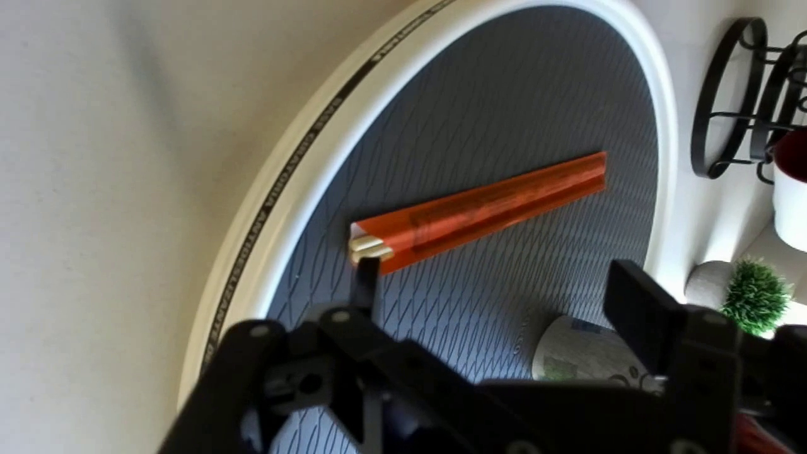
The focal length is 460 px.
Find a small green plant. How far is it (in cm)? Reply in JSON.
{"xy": [758, 297], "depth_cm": 64.3}
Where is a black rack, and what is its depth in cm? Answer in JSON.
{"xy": [789, 71], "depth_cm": 48.0}
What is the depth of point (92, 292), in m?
0.148
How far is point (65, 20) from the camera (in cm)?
12.5
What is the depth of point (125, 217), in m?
0.148
